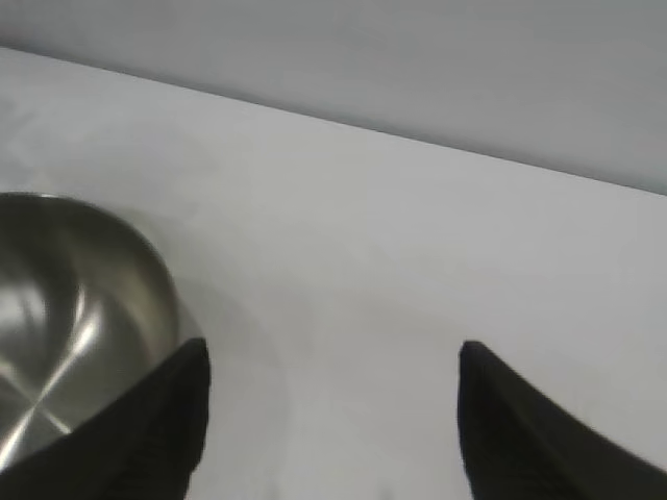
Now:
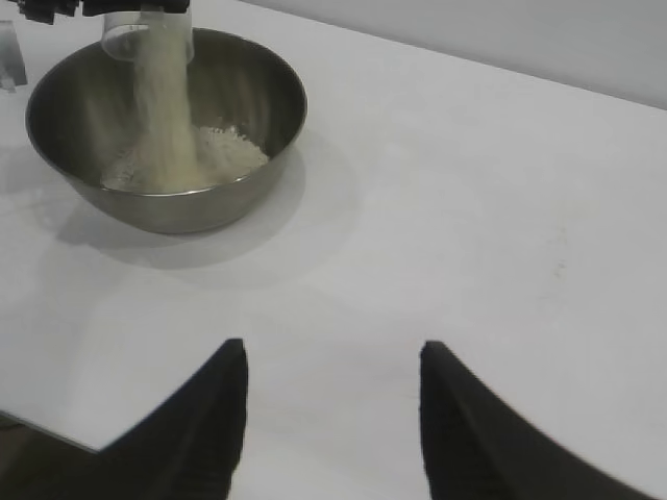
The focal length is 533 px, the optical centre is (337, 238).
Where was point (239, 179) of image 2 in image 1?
out of view
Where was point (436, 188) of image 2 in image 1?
[381, 374]
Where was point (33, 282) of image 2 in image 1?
out of view
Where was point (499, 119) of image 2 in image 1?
[461, 240]
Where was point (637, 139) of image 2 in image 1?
[639, 252]
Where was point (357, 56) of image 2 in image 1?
[279, 158]
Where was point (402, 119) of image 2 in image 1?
[336, 256]
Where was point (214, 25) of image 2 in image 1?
[96, 130]
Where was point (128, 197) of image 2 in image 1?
out of view
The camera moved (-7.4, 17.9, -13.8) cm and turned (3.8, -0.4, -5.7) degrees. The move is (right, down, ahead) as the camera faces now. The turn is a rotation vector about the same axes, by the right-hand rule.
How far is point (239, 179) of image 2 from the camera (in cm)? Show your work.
Same point in image 1: out of view, so can't triangulate
Depth by eye ≈ 39.2 cm
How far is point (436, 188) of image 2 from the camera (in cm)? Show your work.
Same point in image 1: (381, 374)
Lens distortion: small
With the camera's turn undone = (381, 374) rotated by (-3.8, 0.4, 5.7) degrees = (370, 416)
Parallax in y = 416 - 188 = 228 px
Pixels from centre = 416 - 238 = 178 px
Depth = (focal length × move down - pixels from centre × move ahead) / parallax = (533 × 17.9 - 178 × (-13.8)) / 228 = (9540.7 - (-2456.4)) / 228 = 11997.1 / 228 = 52.6 cm
